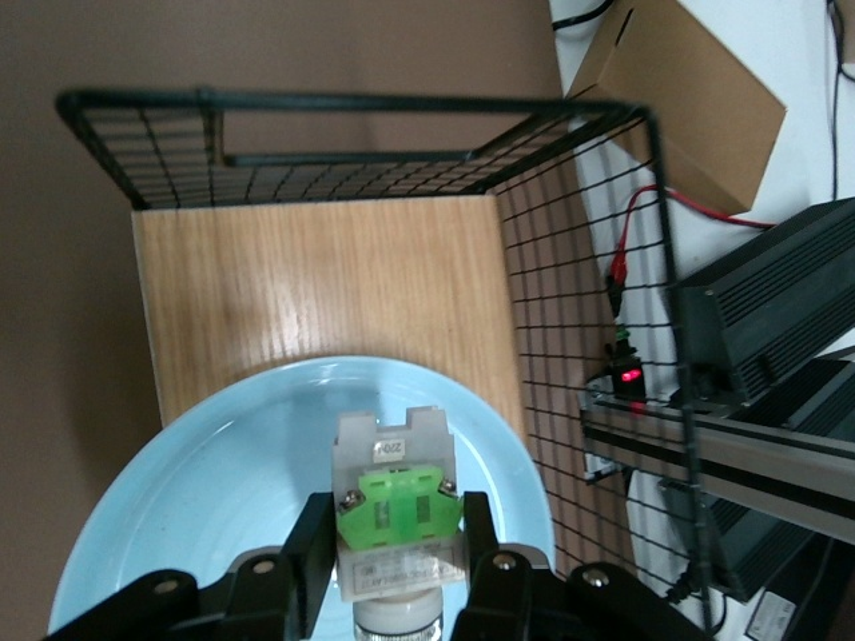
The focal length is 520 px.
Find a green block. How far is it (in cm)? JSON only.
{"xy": [405, 508], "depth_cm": 15.5}
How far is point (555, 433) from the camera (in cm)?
44.3
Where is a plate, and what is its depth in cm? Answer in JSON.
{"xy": [218, 488], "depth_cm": 18.9}
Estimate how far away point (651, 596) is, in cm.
10.2
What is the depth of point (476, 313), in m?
0.239
